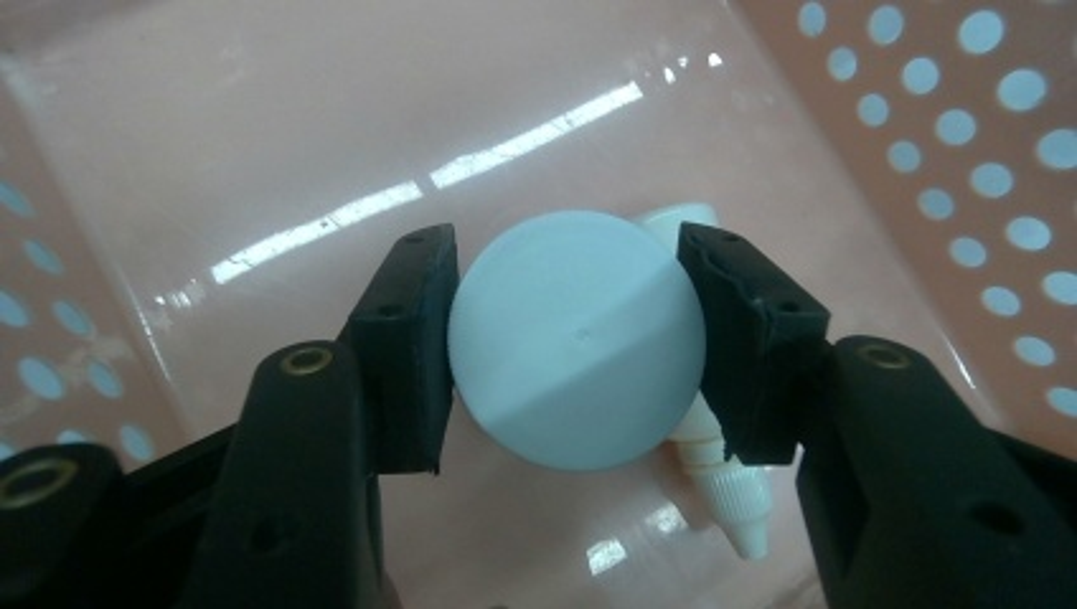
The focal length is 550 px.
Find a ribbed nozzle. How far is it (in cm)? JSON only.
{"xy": [725, 488], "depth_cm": 12.4}
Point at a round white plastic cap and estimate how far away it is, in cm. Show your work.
Pixel: (577, 341)
Edges: (576, 211), (576, 470)
Size in pixels = 470 - 211 = 259 px
Physical size ≈ 4.1 cm
Depth = focal length × physical size / size in pixels = 550 × 4.1 / 259 = 8.7 cm
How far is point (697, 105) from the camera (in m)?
0.165
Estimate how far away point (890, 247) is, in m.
0.163
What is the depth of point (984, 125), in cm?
12.5
